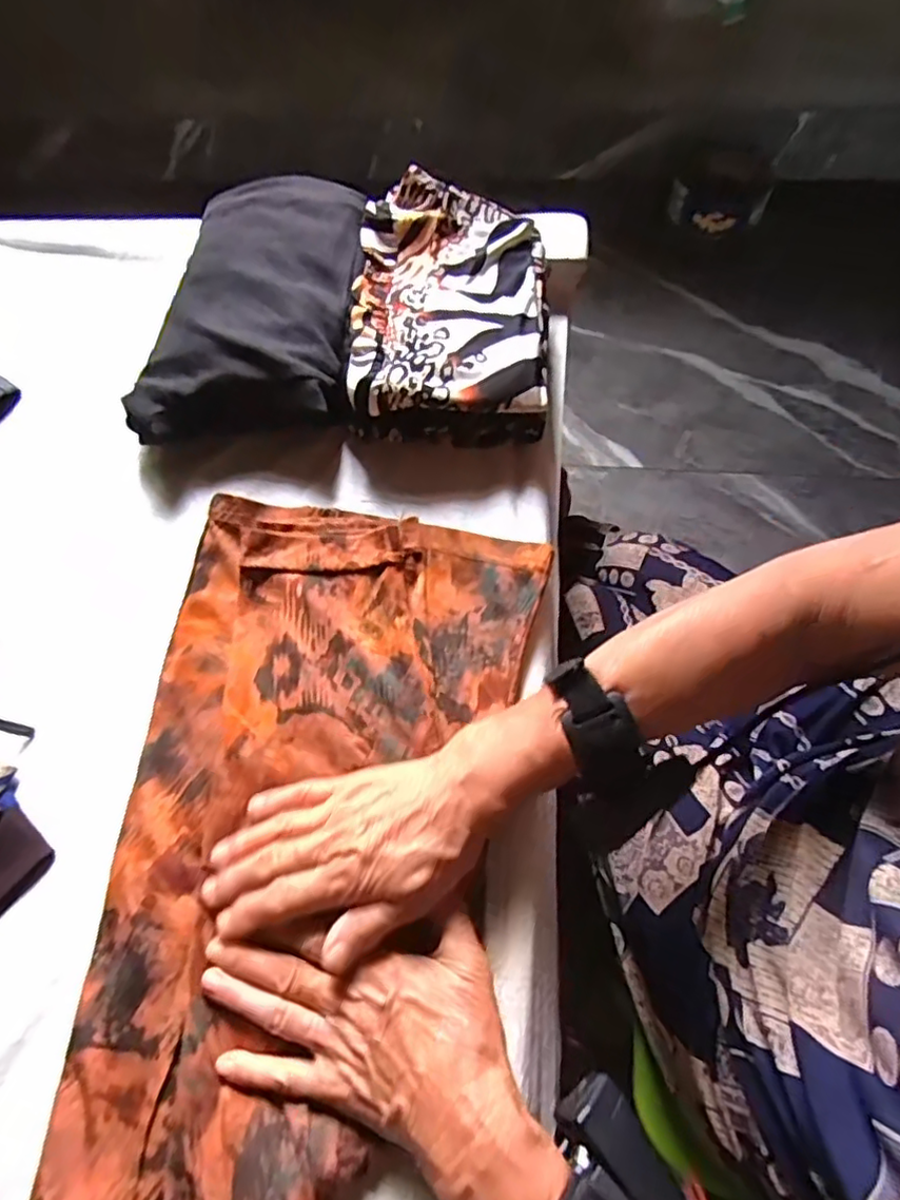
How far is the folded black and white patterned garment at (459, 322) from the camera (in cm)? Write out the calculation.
Endpoints: (415, 165), (415, 438)
Physical size ≈ 23.2 cm
Apparent size = 438 - 165 = 273 px
Focal length ≈ 650 px
Depth = focal length * physical size / apparent size = 650 * 23.2 / 273 = 55.2 cm
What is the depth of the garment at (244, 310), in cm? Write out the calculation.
Endpoints: (249, 182), (247, 432)
Physical size ≈ 21.7 cm
Apparent size = sqrt((249 - 247)^2 + (432 - 182)^2) = 250 px
Depth = focal length * physical size / apparent size = 650 * 21.7 / 250 = 56.4 cm
